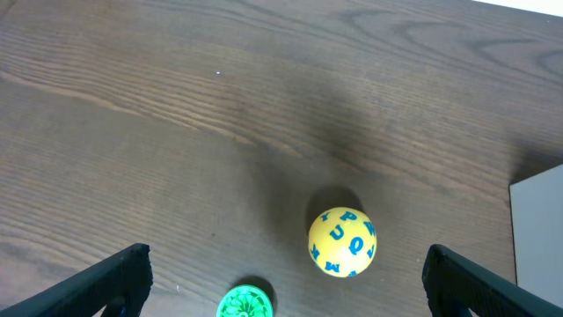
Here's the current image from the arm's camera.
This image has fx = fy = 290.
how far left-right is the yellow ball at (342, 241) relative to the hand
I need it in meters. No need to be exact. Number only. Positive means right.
0.05

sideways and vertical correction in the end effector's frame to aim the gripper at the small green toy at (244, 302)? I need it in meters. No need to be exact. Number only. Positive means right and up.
[-0.04, -0.16]

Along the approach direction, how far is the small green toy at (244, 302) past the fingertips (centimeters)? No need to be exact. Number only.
11

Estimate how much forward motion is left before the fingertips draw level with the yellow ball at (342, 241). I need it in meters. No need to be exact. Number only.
0.12

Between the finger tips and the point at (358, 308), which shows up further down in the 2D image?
the point at (358, 308)

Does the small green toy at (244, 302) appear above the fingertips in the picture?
no

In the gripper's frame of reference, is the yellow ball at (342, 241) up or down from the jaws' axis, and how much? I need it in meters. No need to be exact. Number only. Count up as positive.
-0.10

